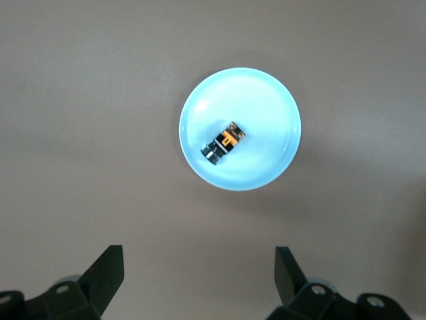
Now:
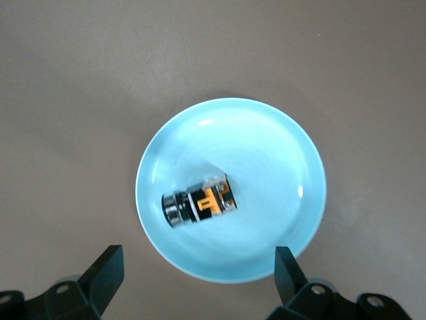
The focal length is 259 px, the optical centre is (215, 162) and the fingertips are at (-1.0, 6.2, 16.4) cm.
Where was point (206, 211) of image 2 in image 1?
[229, 145]
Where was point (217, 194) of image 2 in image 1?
[230, 132]
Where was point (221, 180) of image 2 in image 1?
[230, 124]
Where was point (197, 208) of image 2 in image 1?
[223, 145]
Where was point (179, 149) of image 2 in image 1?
[198, 119]
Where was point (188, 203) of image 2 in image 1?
[216, 145]
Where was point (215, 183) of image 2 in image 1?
[227, 127]
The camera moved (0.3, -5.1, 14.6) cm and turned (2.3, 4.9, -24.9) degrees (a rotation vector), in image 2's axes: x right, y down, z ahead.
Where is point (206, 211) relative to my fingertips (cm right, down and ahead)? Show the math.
In image 1: (229, 145)
Lens distortion: small
Corrected for the turn = (229, 145) rotated by (-2.3, -4.9, 24.9) degrees = (211, 158)
Disparity in y = 158 - 211 = -53 px
Pixels from centre = 158 - 162 = -4 px
Depth = (focal length · move down - pixels from centre · move ahead) / disparity = (259 · (-5.1) - (-4) · 14.6) / (-53) = (-1320.9 - (-58.4)) / (-53) = -1262.5 / (-53) = 23.8 cm
Right of the camera = (x - centre x) · depth / focal length = (206 - 215) · 23.8 / 259 = -0.8 cm
Down from the camera = (y - centre y) · depth / focal length = (211 - 162) · 23.8 / 259 = 4.5 cm
Offset = (right, down, depth) - fingertips = (-0.8, 4.5, 23.8) - (-1.0, 6.2, 16.4) = (0.2, -1.7, 7.4) cm
Between the fingers? no
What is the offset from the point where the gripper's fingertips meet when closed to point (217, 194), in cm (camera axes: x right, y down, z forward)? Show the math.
In image 1: (230, 132)
Lens distortion: small
Corrected for the turn = (230, 132) rotated by (-2.3, -4.9, 24.9) degrees = (217, 147)
Disparity in y = 147 - 194 = -47 px
Pixels from centre = 147 - 162 = -15 px
Depth = (focal length · move down - pixels from centre · move ahead) / disparity = (259 · (-5.1) - (-15) · 14.6) / (-47) = (-1320.9 - (-219)) / (-47) = -1101.9 / (-47) = 23.4 cm
Right of the camera = (x - centre x) · depth / focal length = (217 - 215) · 23.4 / 259 = 0.2 cm
Down from the camera = (y - centre y) · depth / focal length = (194 - 162) · 23.4 / 259 = 2.9 cm
Offset = (right, down, depth) - fingertips = (0.2, 2.9, 23.4) - (-1.0, 6.2, 16.4) = (1.2, -3.3, 7.0) cm
Between the fingers? no
